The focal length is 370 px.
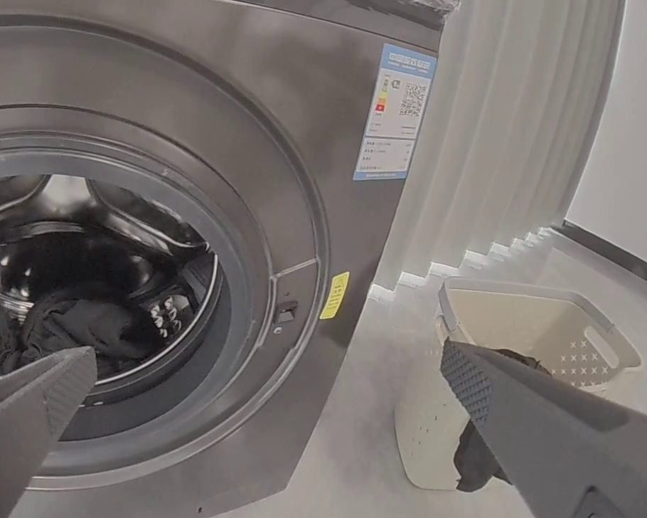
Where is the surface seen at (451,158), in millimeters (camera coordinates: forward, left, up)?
(1120, -408, 300)

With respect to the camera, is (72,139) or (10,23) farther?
(72,139)

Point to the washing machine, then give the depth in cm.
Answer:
(47, 33), 12.7 cm

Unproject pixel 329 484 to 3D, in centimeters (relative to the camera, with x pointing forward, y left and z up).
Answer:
(67.3, -2.3, -42.6)

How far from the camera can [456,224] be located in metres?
1.365

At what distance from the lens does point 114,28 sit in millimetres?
142

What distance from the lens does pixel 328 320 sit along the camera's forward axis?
381mm

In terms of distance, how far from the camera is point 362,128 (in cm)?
27.0

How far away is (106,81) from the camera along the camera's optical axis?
0.161 m

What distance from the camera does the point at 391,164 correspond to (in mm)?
310

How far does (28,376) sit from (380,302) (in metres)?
1.172

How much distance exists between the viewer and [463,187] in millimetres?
1277

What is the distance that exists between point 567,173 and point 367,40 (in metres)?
2.107

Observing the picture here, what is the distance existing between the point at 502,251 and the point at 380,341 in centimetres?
102.2

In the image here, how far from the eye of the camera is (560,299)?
76.6 centimetres

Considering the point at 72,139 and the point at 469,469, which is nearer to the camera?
the point at 72,139

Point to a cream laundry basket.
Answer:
[587,332]

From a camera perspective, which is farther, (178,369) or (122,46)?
(178,369)

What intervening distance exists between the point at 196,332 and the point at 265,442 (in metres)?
0.188
